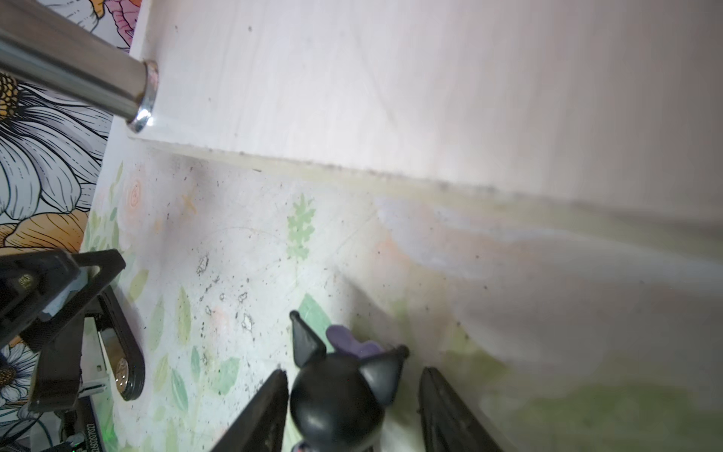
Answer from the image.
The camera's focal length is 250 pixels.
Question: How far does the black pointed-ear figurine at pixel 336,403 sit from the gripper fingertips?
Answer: About 10 millimetres.

